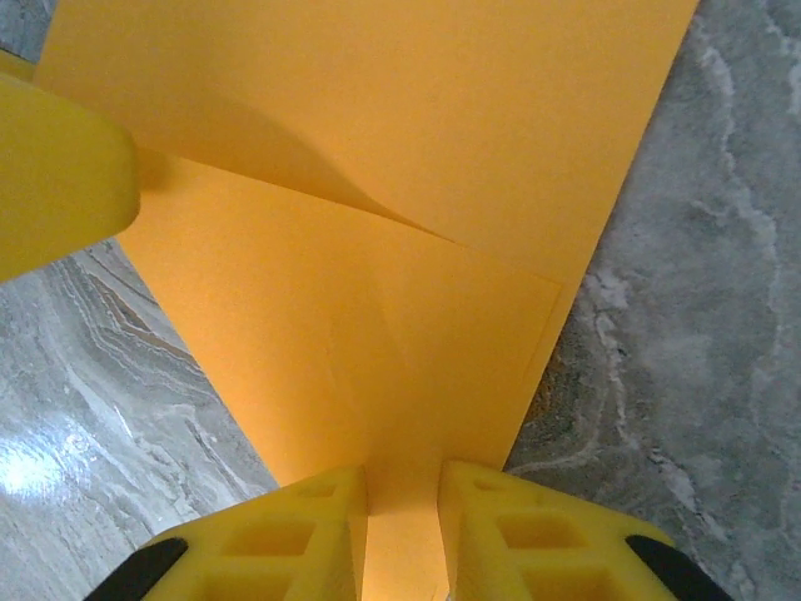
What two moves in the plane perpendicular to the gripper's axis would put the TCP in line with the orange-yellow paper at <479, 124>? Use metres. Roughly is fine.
right: 0.01, then up: 0.06
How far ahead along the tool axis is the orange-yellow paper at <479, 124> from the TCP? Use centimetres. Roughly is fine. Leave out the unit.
1
